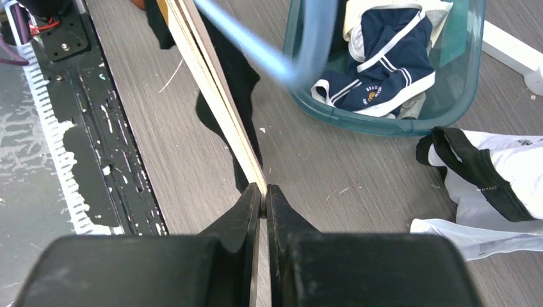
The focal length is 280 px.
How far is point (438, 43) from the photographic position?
1.349 ft

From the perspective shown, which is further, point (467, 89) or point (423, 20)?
point (423, 20)

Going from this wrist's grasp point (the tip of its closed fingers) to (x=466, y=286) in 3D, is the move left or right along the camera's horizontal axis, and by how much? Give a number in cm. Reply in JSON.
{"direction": "right", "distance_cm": 2.5}

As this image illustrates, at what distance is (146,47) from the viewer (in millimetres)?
459

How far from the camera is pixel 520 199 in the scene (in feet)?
0.656

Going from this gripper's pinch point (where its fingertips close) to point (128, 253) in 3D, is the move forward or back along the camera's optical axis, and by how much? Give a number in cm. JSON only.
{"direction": "back", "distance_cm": 11.7}

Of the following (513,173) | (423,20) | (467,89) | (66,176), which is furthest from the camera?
(66,176)

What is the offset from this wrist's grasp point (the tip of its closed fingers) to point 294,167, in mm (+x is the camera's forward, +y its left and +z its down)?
(274, -44, -1)

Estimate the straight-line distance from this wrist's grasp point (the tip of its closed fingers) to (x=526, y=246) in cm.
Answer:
24.2

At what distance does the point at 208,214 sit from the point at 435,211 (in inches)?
13.28

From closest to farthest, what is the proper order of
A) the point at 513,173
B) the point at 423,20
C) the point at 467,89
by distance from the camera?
the point at 513,173
the point at 467,89
the point at 423,20

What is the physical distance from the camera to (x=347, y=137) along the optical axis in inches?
16.82

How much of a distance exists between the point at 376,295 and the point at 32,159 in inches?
21.89

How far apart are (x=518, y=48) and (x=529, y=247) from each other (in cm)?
34.7

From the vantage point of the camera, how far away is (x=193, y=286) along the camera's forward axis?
0.031 m

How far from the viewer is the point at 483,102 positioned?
42.8cm

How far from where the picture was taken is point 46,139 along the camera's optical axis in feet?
1.433

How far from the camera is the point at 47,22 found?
1.499 feet

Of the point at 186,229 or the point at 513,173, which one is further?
the point at 186,229

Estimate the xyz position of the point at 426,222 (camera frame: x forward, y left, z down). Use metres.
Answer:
(0.350, -0.201, 0.084)

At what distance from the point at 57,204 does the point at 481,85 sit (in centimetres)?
68.6

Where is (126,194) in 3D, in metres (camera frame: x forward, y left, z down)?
(0.424, 0.218, 0.057)

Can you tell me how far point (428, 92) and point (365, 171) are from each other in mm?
147

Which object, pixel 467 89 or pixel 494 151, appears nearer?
pixel 494 151

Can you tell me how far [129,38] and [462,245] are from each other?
563 millimetres

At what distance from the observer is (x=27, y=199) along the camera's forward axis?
0.424 metres

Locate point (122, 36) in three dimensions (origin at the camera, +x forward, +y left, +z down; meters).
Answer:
(0.463, 0.246, -0.203)
